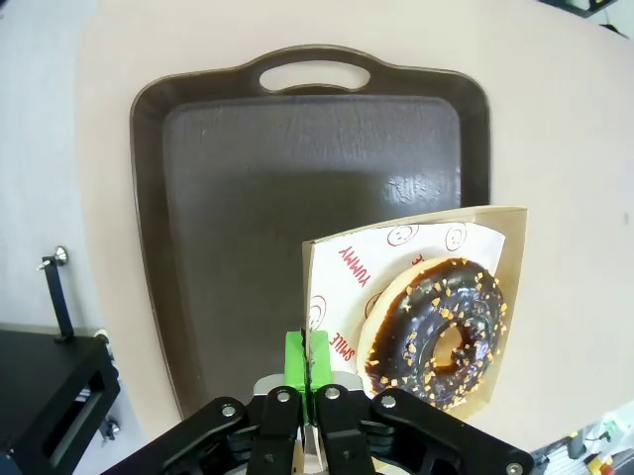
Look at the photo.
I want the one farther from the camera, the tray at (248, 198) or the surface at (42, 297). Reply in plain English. Comparing the tray at (248, 198) with the surface at (42, 297), the object at greater depth is the surface at (42, 297).
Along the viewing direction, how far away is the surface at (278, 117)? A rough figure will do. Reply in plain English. The surface at (278, 117) is at a depth of 27 centimeters.
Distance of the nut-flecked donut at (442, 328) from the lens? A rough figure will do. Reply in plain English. The nut-flecked donut at (442, 328) sits 17 centimeters from the camera.
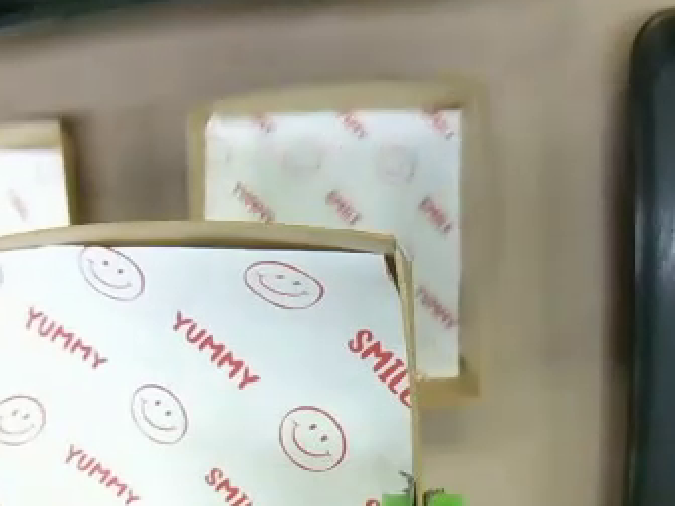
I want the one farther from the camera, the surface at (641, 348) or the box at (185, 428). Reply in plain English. Comparing the surface at (641, 348) with the box at (185, 428), the object at greater depth is the surface at (641, 348).
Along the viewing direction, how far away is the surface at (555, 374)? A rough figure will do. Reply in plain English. The surface at (555, 374) is at a depth of 35 centimeters.
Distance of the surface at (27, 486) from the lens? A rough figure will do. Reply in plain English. The surface at (27, 486) sits 19 centimeters from the camera.
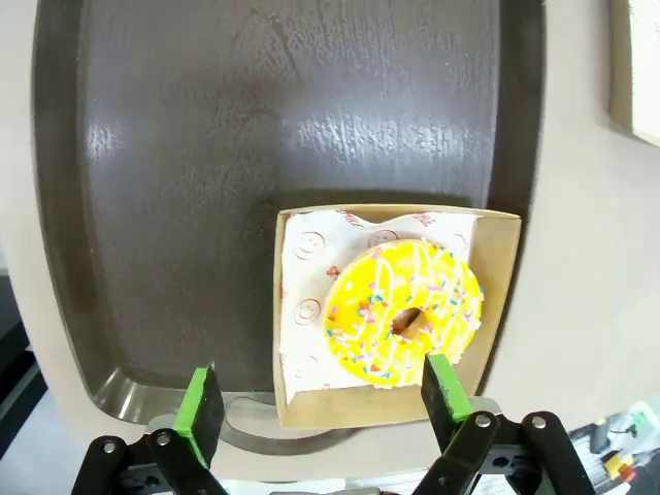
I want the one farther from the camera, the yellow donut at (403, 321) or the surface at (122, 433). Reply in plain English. Comparing the yellow donut at (403, 321) with the surface at (122, 433), the object at greater depth is the surface at (122, 433).
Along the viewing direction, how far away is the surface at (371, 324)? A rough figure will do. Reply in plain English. The surface at (371, 324) is at a depth of 20 centimeters.
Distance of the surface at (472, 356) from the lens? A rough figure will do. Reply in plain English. The surface at (472, 356) sits 23 centimeters from the camera.
